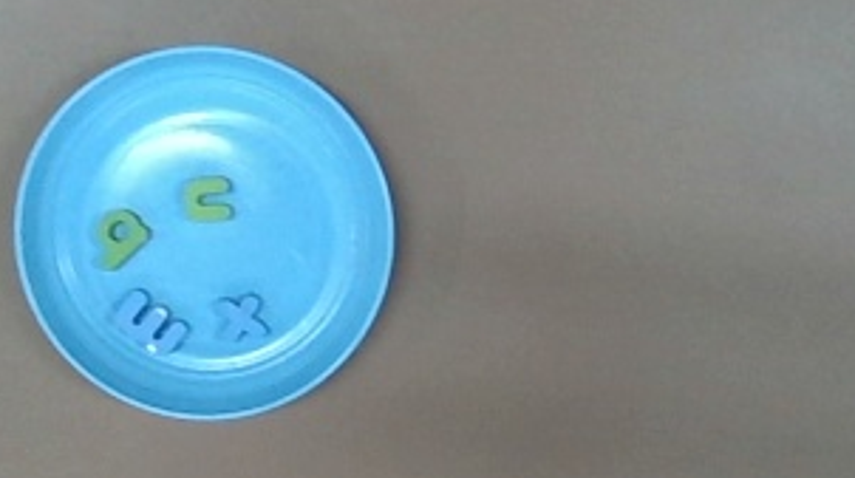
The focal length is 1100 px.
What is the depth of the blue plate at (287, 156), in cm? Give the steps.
Physical size ≈ 20.1 cm
Opposite edges: (15, 233), (394, 233)
Apparent size = 394 - 15 = 379 px
Depth = focal length · physical size / apparent size = 1100 · 20.1 / 379 = 58.3 cm
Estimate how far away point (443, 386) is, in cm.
63.0
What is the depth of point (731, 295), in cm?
63.0
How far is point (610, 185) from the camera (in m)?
0.61
